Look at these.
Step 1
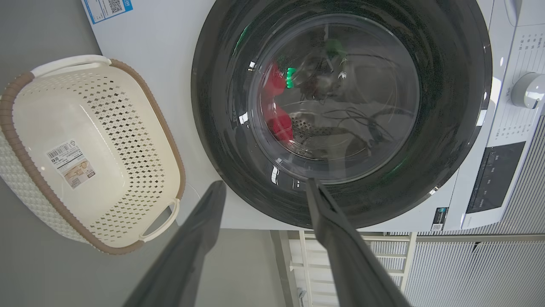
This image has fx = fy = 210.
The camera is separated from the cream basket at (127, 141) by 42.1 cm.
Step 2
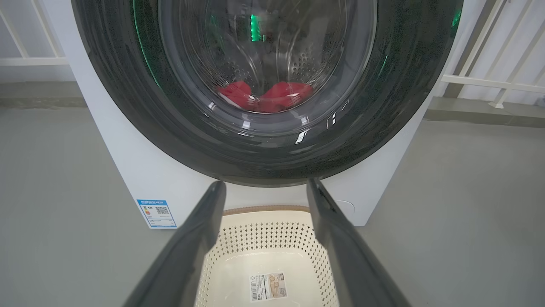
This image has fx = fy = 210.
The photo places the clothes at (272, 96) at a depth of 41.5 cm.
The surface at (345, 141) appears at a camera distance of 33.6 cm.
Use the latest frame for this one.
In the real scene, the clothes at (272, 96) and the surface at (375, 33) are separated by 20.2 cm, point to point.
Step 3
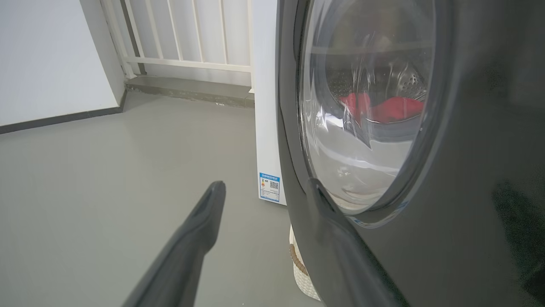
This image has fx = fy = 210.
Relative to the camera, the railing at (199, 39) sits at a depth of 115.7 cm.
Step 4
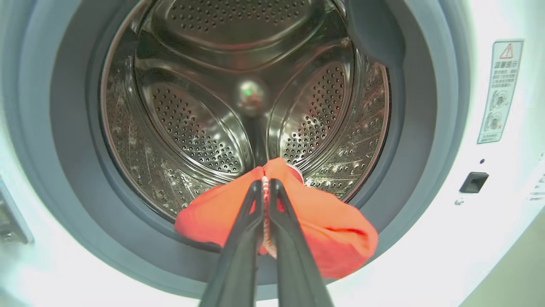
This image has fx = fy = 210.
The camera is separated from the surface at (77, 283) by 16.2 cm.
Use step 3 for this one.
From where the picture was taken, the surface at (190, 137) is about 101.7 cm away.
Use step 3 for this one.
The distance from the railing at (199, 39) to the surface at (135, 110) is 59.3 cm.
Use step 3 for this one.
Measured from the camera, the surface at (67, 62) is 102.8 cm away.
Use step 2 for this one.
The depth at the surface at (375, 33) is 28.1 cm.
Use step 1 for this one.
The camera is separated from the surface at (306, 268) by 162.2 cm.
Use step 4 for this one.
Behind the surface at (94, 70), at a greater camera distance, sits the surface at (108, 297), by 3.0 cm.
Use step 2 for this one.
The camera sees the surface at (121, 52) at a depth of 26.0 cm.
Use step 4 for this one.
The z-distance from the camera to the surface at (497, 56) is 11.9 cm.
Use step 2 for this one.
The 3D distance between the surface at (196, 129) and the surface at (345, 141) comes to 24.0 cm.
